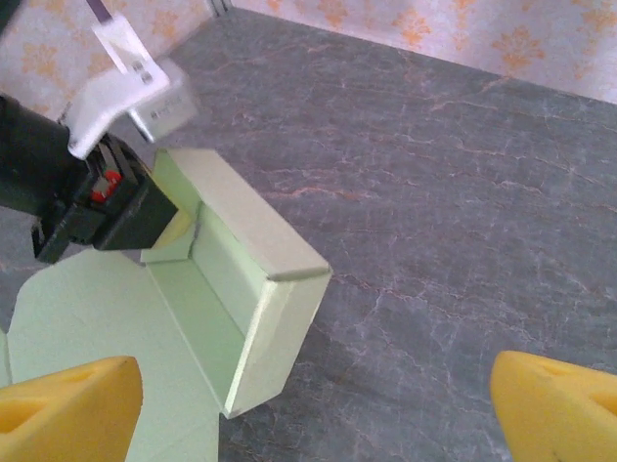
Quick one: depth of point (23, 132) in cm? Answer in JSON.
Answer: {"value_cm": 20.0}
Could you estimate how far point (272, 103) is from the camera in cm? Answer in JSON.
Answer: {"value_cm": 54.7}
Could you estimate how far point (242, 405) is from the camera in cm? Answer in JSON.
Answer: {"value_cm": 22.3}
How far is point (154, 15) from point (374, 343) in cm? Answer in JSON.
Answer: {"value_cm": 69.4}
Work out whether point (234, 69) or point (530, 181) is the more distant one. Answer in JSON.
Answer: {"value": "point (234, 69)"}
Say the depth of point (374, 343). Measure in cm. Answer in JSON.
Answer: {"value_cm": 32.8}
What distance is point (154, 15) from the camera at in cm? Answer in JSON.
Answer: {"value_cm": 68.7}
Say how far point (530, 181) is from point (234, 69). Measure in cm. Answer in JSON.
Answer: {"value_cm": 47.2}
